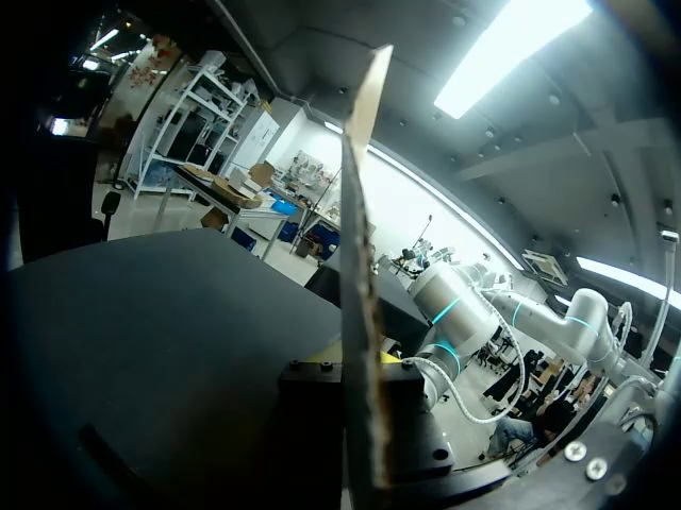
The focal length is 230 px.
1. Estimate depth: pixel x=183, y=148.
191 cm
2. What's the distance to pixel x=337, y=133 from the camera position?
439 cm
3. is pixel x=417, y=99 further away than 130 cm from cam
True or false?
true
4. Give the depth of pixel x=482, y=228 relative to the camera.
452 cm
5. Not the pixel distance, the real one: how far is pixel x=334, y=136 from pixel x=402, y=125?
152 cm
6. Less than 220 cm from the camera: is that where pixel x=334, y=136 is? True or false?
false
